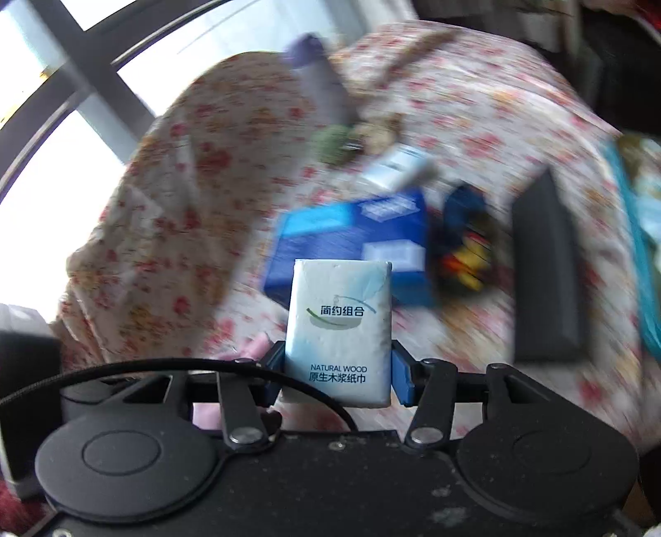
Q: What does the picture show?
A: A black two-jawed gripper holds a white tissue packet in front of a floral cloth with a blue box, a long black object and other items on it, near a bright window.
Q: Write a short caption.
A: A black gripper holds a small white tissue packet above a floral cloth.
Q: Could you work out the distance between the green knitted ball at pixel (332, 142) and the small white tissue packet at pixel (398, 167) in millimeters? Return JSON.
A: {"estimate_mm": 118}
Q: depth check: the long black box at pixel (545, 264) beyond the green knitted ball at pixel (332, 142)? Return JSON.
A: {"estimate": false}
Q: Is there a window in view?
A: Yes, at the upper left.
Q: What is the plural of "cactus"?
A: Cacti or cactuses
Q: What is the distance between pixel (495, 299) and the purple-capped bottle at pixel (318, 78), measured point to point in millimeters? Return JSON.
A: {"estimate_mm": 361}
